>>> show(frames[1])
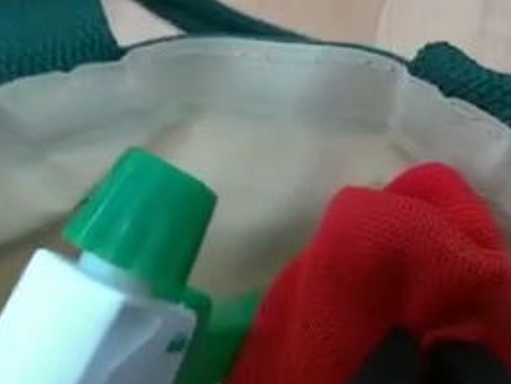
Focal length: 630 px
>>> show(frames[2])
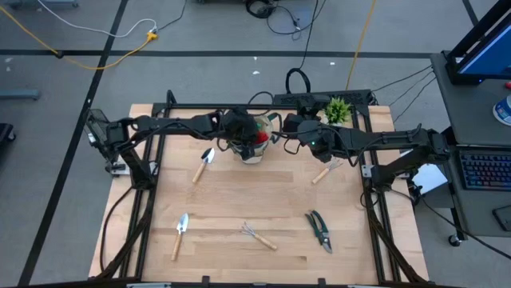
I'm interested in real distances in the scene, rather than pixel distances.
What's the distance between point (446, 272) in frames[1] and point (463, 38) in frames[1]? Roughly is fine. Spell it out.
Twenty-one centimetres.
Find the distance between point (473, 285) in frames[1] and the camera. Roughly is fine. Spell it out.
Nine centimetres.
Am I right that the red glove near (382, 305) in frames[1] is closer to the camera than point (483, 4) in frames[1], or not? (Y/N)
Y.
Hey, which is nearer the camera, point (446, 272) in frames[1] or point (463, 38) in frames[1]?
Point (446, 272) in frames[1].
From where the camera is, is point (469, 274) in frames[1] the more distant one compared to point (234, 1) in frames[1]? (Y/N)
N.
